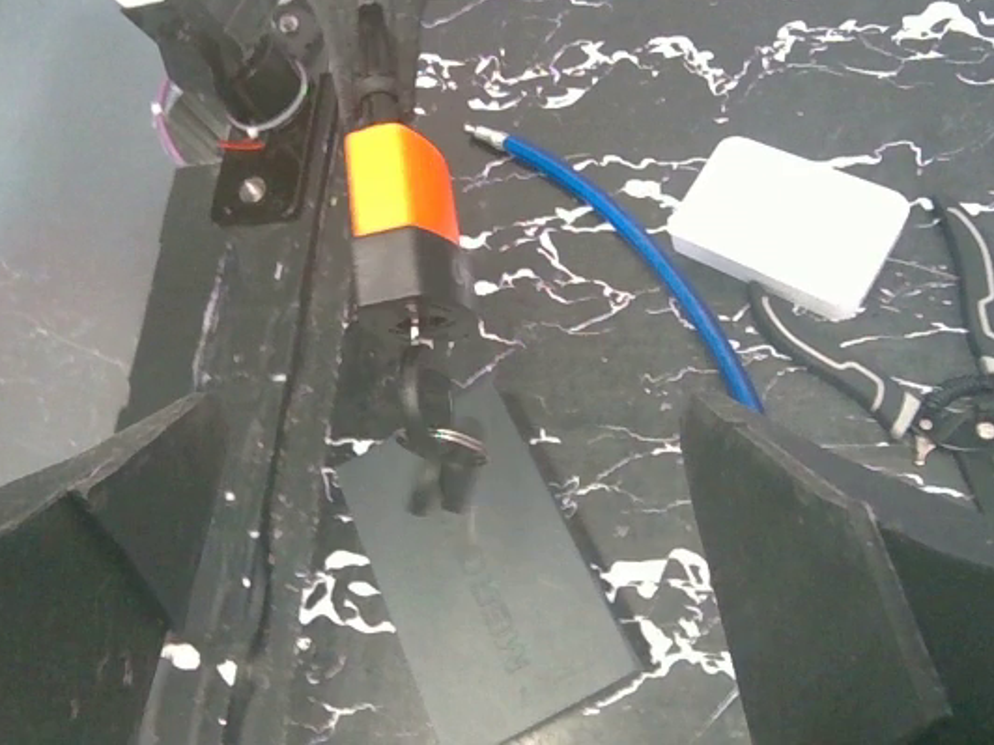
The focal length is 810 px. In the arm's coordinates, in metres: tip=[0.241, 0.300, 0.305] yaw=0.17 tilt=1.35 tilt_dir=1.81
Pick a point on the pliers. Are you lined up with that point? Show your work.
Pliers: pixel (966, 422)
Going straight down, the gripper lands at: (602, 589)
Offset right in the picture ≈ 0.173 m
Offset up in the picture ≈ 0.065 m
Picture right, in the arm's axes = (cos(yaw), sin(yaw)) = (cos(0.17), sin(0.17)) = (0.986, 0.169)
Picture up, in the arm's axes = (-sin(yaw), cos(yaw)) = (-0.169, 0.986)
Move = offset right · picture right + offset up · picture up = 0.173 · (0.986, 0.169) + 0.065 · (-0.169, 0.986) = (0.160, 0.093) m
Target = tip + move = (0.241, 0.300) + (0.160, 0.093) = (0.401, 0.393) m
Length of the move = √(0.160² + 0.093²) = 0.185 m
Lined up (within 0.02 m)? 0.185 ≥ 0.02, so no
